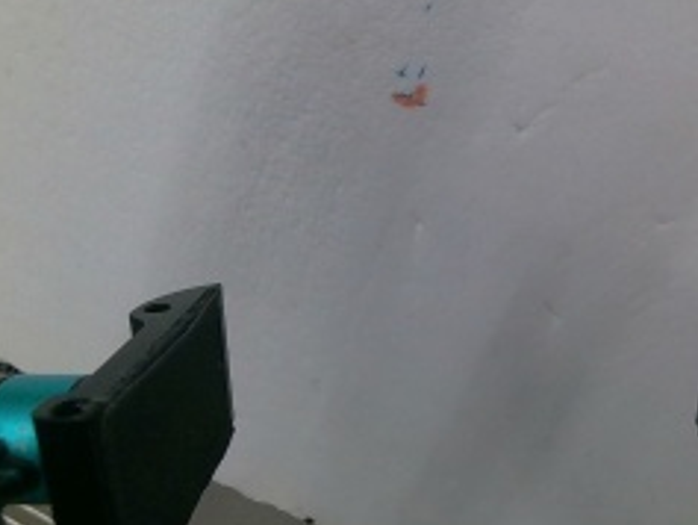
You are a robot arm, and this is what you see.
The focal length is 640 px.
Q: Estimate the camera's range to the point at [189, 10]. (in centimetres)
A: approximately 15.7 centimetres
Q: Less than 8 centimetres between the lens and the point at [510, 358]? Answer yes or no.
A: no
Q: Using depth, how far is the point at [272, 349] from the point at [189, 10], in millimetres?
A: approximately 84 millimetres
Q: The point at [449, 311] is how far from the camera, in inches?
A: approximately 6.0 inches
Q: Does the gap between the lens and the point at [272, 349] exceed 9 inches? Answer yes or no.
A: no
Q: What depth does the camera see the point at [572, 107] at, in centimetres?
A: approximately 13.7 centimetres
